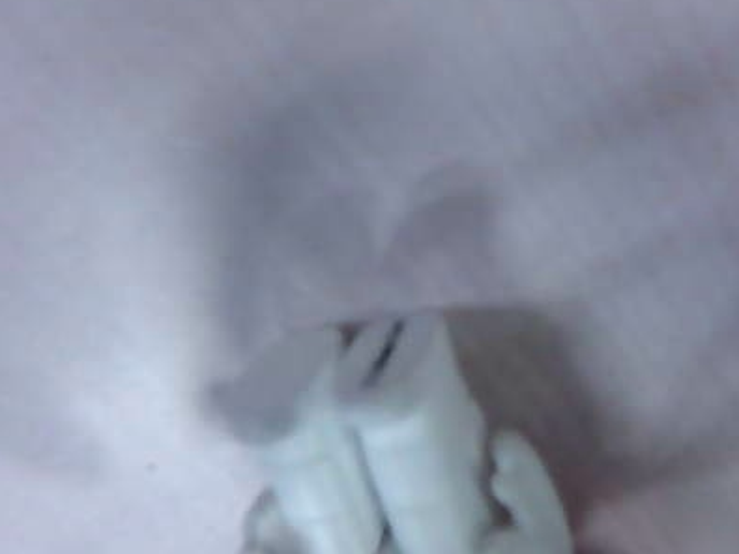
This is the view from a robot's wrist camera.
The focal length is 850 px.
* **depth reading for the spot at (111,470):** 0.13 m
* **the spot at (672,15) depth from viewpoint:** 0.07 m
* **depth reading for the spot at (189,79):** 0.09 m
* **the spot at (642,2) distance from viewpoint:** 0.07 m
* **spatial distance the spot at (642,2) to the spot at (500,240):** 0.03 m
